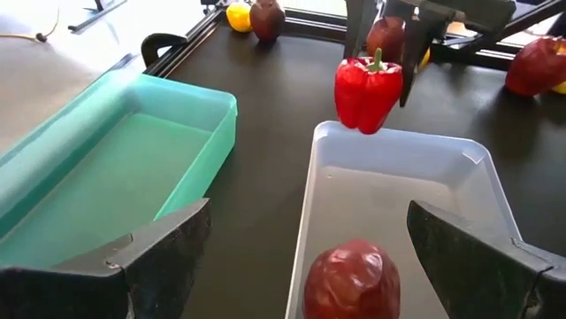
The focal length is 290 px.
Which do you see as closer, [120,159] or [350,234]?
[350,234]

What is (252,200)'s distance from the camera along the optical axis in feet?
1.06

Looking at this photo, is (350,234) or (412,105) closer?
(350,234)

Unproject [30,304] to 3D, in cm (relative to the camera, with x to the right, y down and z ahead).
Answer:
(-3.6, 2.0, 4.0)

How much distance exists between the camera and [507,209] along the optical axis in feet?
0.83

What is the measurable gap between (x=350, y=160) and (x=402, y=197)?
0.07 metres

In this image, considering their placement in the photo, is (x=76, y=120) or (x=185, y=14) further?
(x=185, y=14)

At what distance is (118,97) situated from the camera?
1.254 feet

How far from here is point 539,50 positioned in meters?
0.42

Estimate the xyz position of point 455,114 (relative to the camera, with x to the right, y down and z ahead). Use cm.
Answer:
(25.9, -7.3, 43.2)

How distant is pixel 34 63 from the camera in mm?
1885

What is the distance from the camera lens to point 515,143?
0.40 meters

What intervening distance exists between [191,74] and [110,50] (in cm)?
198.4

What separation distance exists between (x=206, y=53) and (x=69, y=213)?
346 millimetres

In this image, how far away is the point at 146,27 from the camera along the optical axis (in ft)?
7.30

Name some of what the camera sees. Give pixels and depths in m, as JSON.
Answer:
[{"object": "apple", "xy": [354, 279], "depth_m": 0.195}]

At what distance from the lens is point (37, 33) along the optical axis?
6.925 ft

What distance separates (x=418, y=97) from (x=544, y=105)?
200 millimetres
